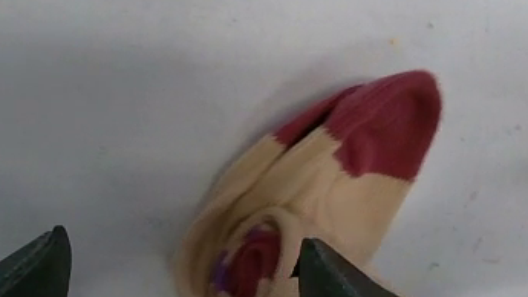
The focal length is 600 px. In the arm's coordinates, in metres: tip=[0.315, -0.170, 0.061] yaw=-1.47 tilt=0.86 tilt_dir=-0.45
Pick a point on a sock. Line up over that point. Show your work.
Sock: pixel (329, 179)
Spot straight below the gripper: (107, 206)
Error right in the image ≈ 0.073 m
Error up in the image ≈ 0.006 m
Image right, in the arm's axes = (cos(yaw), sin(yaw)) = (cos(-1.47), sin(-1.47)) = (0.101, -0.995)
Image up, in the arm's axes = (-sin(yaw), cos(yaw)) = (0.995, 0.101)
Move = error right × image right + error up × image up = 0.073 × (0.101, -0.995) + 0.006 × (0.995, 0.101) = (0.013, -0.072) m
New position = tip + move = (0.315, -0.170) + (0.013, -0.072) = (0.328, -0.242) m
Distance to move = √(0.013² + (-0.072)²) = 0.073 m
Lined up before the move (within 0.02 m)? 0.073 ≥ 0.02, so no
